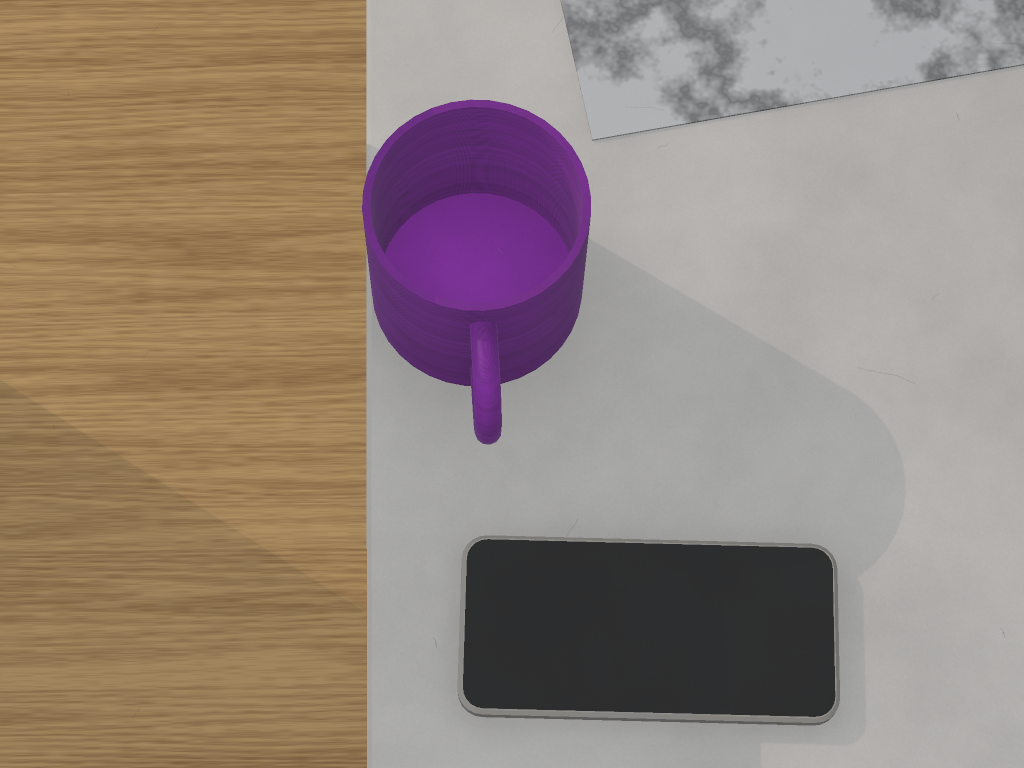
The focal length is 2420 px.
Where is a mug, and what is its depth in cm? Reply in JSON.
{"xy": [477, 241], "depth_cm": 95.7}
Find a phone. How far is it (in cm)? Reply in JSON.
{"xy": [649, 630], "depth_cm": 90.2}
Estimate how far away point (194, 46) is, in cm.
200.3
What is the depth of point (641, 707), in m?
0.89
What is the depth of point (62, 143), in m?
1.97
